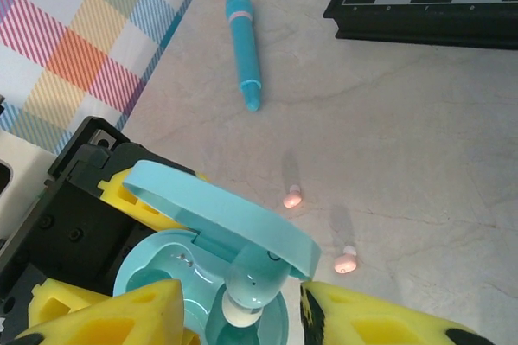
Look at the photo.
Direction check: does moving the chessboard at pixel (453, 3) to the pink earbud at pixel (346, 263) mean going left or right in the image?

left

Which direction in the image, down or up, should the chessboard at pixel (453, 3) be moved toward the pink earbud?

down

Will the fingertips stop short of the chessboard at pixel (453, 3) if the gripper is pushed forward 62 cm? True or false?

false

